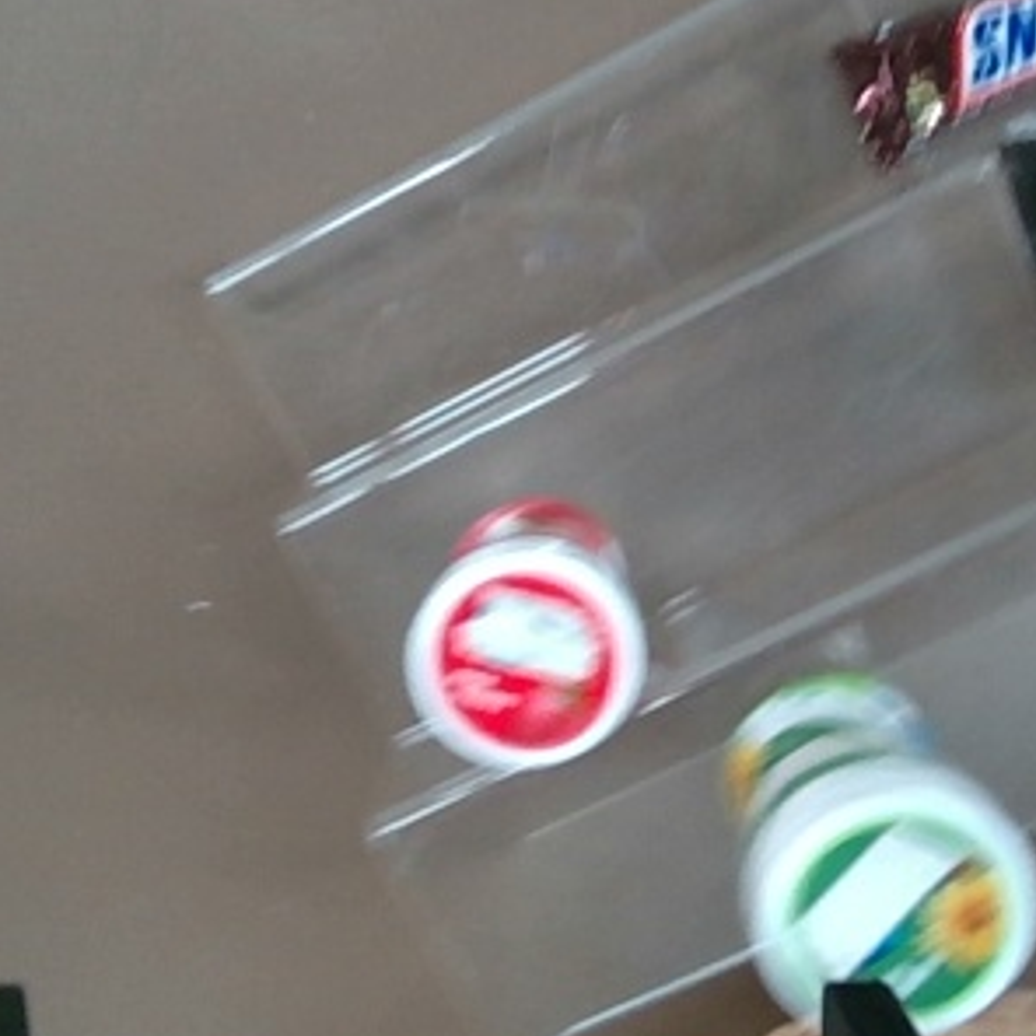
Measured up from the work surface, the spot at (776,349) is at 7.3 centimeters.
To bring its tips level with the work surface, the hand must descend 34.3 centimeters.
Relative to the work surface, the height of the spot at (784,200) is 0.0 centimeters.
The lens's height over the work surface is 48.4 centimeters.
